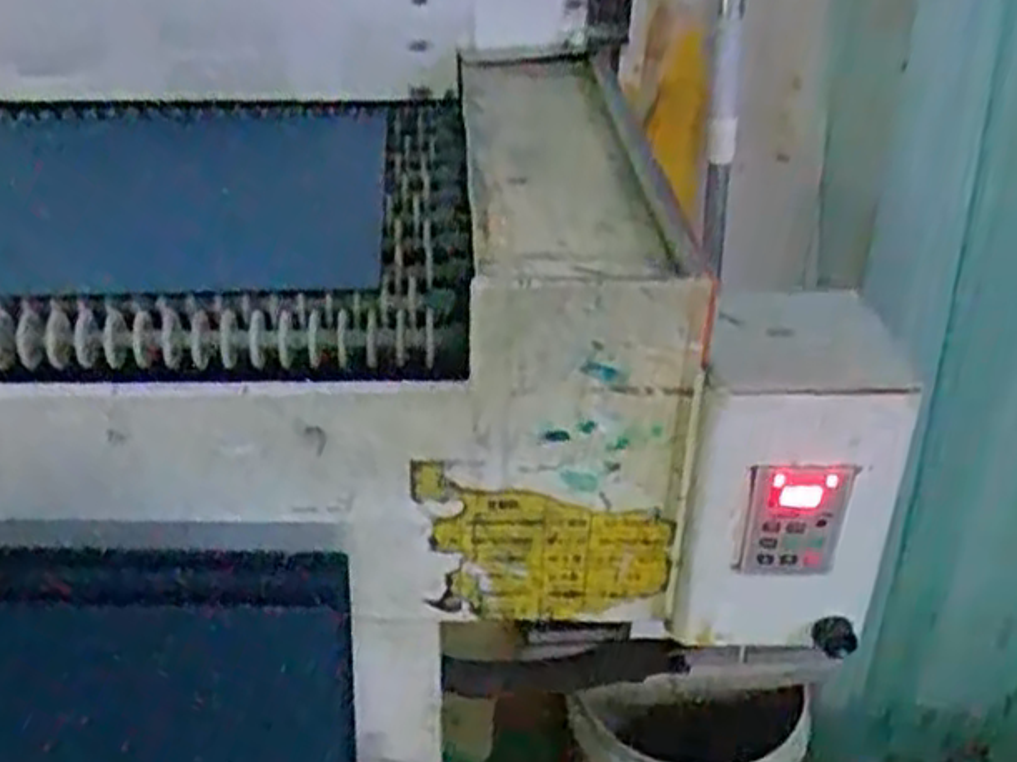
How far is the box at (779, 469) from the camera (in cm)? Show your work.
Edge pixels: (827, 290), (777, 646)
Actual span ~ 22.9 cm
Span in pixels = sqrt((827 - 777)**2 + (646 - 290)**2) = 359 px
Focal length ~ 1100 px
Depth = focal length * actual span / span in pixels = 1100 * 22.9 / 359 = 70.2 cm
